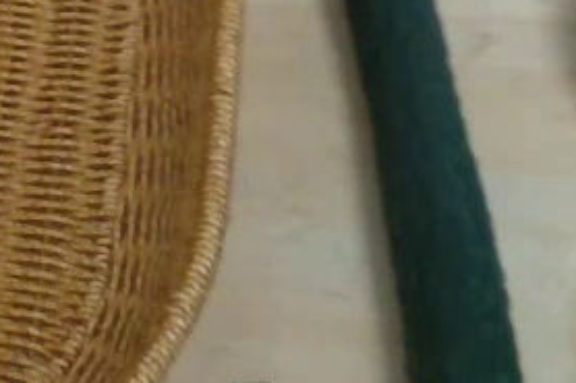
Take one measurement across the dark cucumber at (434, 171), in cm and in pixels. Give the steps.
Actual size ~ 3.8 cm
Edge pixels: (379, 181), (475, 165)
Size in the image = sqrt((475 - 379)**2 + (181 - 165)**2) = 97 px
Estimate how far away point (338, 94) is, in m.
0.508
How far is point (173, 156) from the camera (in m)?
0.477
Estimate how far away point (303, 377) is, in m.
0.460
